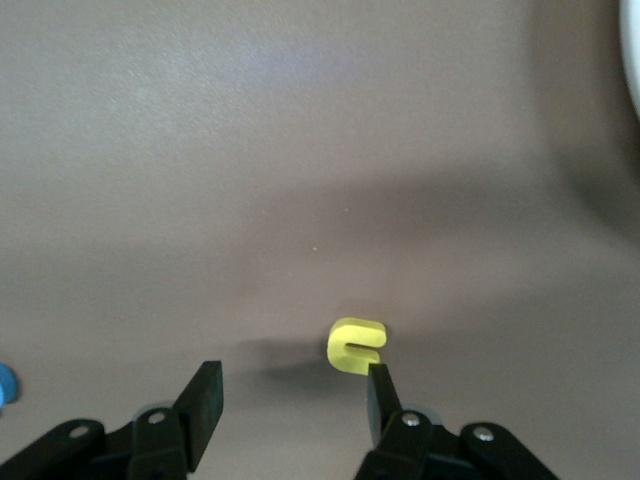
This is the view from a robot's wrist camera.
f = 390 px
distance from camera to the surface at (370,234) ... 16 cm
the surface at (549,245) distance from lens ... 15 cm
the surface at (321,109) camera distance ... 15 cm
